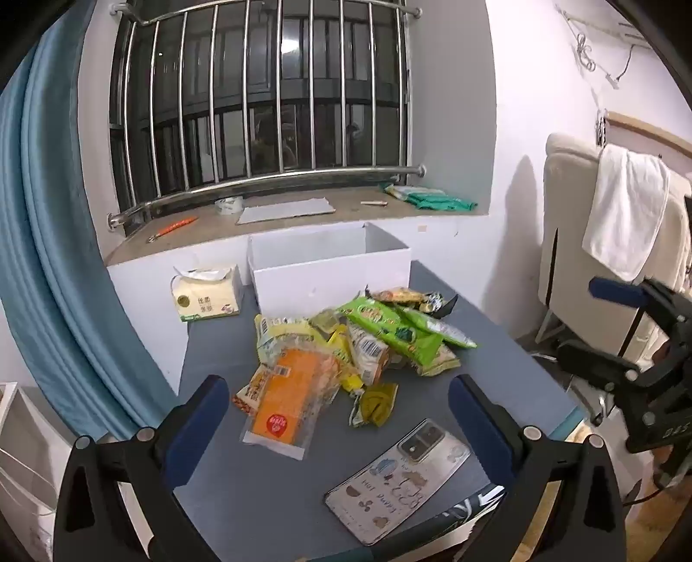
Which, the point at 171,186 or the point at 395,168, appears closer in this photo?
the point at 171,186

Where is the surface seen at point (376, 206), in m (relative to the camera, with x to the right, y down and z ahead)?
(0.109, -0.286, 0.777)

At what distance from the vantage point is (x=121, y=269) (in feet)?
1.669

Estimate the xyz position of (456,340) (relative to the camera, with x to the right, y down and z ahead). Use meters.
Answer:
(0.176, 0.062, 0.375)

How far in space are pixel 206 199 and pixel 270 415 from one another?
101.7cm

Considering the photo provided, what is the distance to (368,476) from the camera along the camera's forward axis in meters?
0.236

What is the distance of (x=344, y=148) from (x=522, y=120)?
69.0 cm

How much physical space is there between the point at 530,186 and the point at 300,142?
2.968 feet

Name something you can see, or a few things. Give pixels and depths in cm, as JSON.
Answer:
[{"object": "small olive sachet", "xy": [375, 403], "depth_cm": 29.5}, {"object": "open white box", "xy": [331, 270], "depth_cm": 45.3}, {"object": "tissue pack", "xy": [206, 294], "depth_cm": 46.7}, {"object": "orange packet", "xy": [288, 400], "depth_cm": 30.0}, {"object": "grey table", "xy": [242, 497], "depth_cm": 21.3}, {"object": "phone", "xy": [400, 478], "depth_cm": 23.0}]

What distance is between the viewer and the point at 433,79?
2.485ft

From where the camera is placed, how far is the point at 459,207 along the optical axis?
0.779 meters

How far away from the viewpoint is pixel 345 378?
0.348 m

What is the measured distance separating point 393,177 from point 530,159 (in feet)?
2.200

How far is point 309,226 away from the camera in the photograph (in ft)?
2.007

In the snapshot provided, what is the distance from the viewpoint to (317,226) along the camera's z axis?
2.016 ft

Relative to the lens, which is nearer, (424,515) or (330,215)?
(424,515)

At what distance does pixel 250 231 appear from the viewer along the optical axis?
1.967 ft

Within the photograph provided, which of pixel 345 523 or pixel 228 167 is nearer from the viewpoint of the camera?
pixel 345 523
